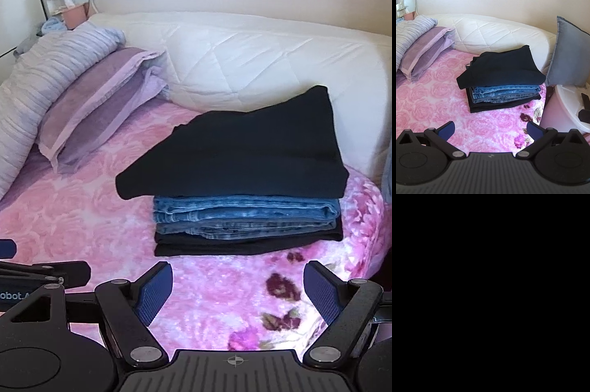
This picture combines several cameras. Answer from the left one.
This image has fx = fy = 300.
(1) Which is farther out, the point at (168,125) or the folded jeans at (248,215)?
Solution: The point at (168,125).
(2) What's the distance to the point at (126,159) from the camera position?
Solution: 83.9 cm.
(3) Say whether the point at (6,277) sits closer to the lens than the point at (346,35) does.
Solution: Yep.
